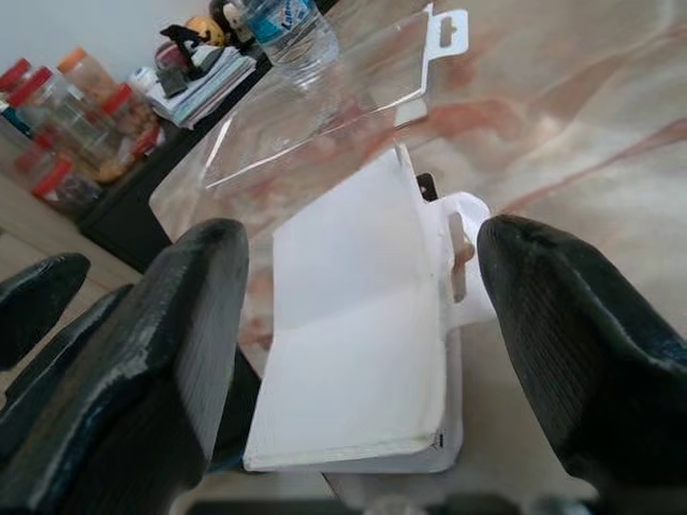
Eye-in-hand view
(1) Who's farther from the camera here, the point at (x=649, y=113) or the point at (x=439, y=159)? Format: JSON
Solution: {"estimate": "point at (x=439, y=159)"}
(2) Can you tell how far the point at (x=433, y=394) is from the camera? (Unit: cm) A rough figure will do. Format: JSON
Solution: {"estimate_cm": 12}
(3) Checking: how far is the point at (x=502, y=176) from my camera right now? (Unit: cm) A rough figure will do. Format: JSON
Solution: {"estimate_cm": 17}
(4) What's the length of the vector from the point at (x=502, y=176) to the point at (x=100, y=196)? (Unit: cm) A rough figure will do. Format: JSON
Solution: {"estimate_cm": 106}
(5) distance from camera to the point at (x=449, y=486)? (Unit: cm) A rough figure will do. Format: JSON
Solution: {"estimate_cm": 12}
